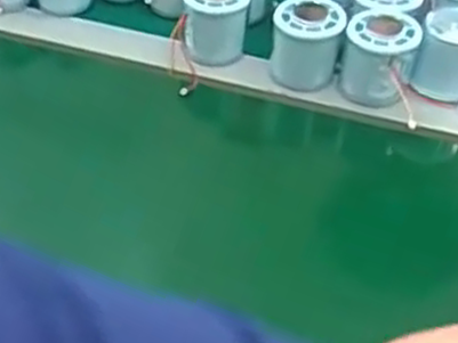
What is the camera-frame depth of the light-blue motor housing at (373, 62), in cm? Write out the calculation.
Edge pixels: (379, 10), (379, 107)
Actual size across the line of sight ≈ 8.0 cm
Apparent size = 107 - 10 = 97 px
Focal length ≈ 790 px
Distance = focal length × actual size / apparent size = 790 × 8.0 / 97 = 65.2 cm
